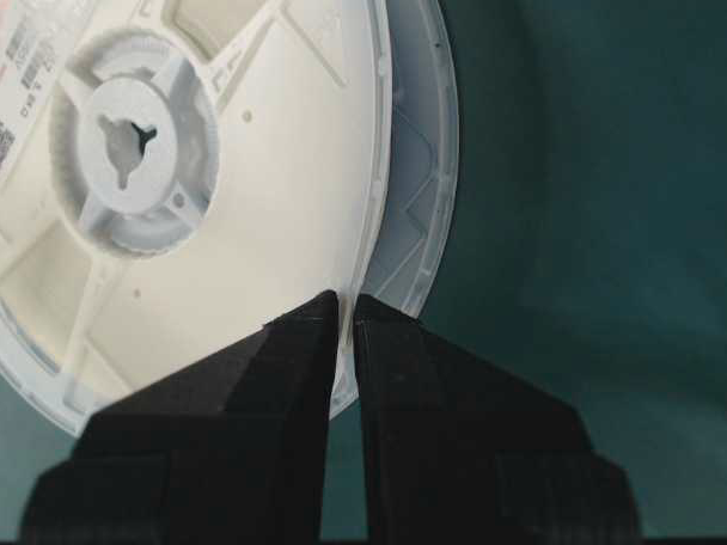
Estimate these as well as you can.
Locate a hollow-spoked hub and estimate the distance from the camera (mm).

(135, 139), 207 millimeters

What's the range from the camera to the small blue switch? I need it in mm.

I'd need a view that shows the small blue switch, and this one doesn't.

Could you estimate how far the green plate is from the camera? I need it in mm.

I don't see a green plate.

